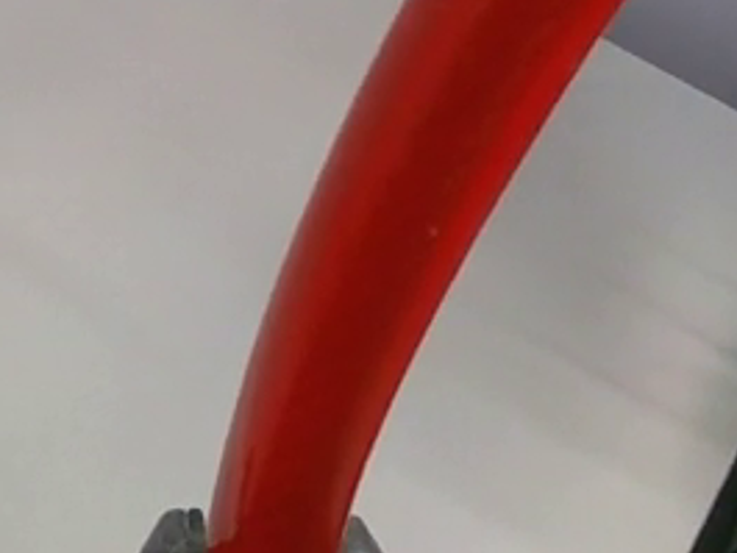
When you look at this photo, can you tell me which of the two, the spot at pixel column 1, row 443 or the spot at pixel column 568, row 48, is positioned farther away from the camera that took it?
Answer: spot at pixel column 1, row 443
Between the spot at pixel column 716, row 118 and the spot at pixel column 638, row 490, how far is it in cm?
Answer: 31.8
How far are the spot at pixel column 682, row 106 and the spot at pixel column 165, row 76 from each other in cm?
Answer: 32.0
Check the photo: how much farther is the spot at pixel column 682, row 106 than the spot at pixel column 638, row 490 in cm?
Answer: 24.0
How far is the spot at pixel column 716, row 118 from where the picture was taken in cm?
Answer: 75.2
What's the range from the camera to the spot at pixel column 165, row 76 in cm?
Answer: 63.0
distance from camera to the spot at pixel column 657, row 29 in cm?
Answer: 82.1
